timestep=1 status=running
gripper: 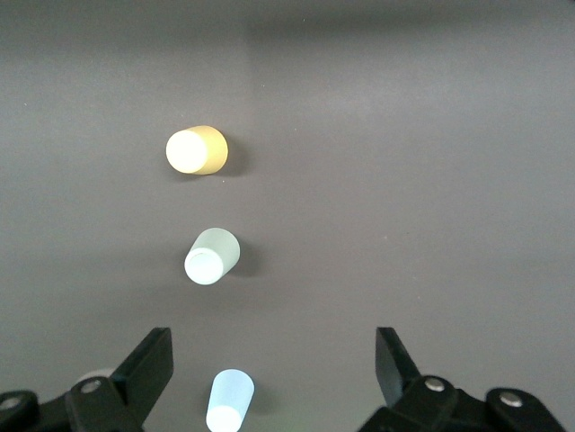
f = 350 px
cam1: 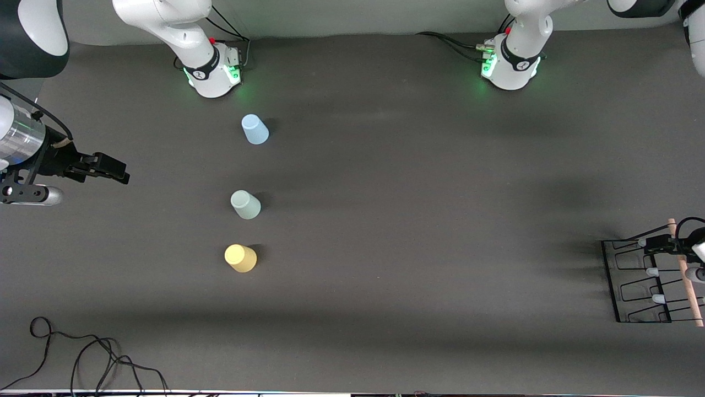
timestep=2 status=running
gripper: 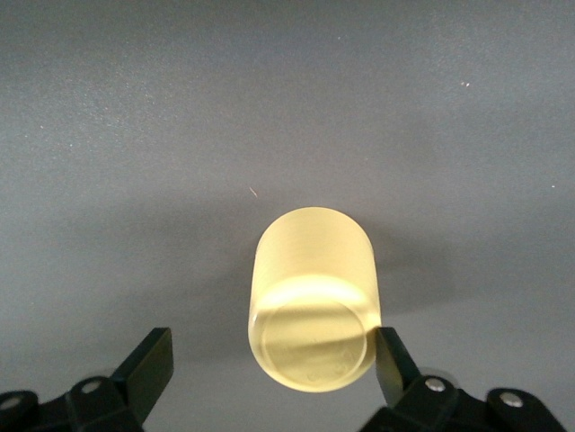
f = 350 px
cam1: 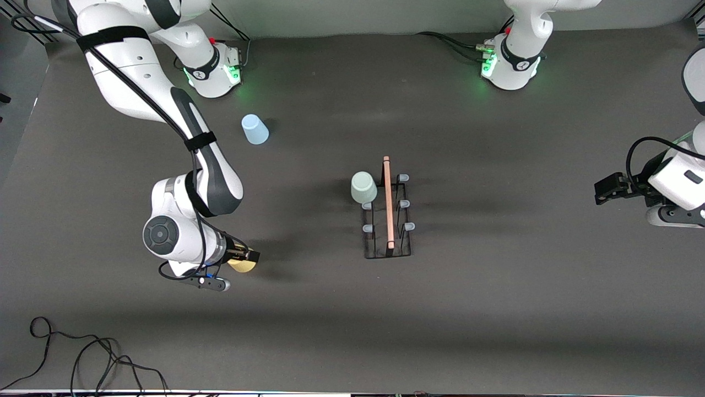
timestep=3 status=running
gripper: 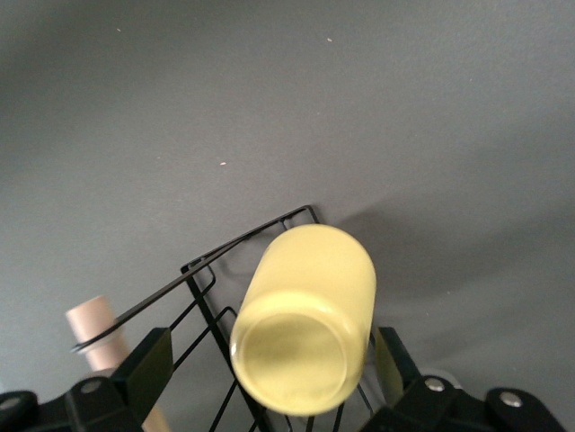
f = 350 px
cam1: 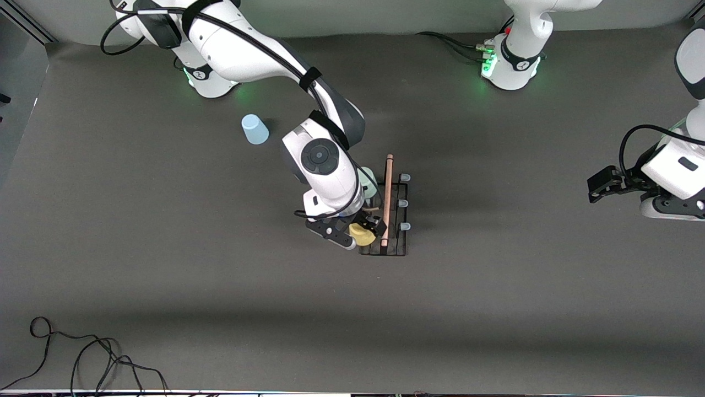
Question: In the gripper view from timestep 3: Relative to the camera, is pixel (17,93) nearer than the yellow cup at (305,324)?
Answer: no

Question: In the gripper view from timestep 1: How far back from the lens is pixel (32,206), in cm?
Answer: 57.1 cm

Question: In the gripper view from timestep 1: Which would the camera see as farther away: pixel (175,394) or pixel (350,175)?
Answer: pixel (175,394)

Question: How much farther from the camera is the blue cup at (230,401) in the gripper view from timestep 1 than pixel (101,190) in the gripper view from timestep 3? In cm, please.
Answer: 23.4 cm

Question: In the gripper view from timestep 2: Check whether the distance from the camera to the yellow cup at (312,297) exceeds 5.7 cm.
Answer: yes

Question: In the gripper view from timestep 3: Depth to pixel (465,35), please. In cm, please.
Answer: 24.7 cm

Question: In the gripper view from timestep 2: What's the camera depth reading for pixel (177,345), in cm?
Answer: 24.0 cm

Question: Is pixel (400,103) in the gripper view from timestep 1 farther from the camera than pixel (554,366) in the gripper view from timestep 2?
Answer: yes

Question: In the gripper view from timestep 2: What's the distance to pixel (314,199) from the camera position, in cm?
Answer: 21.2 cm

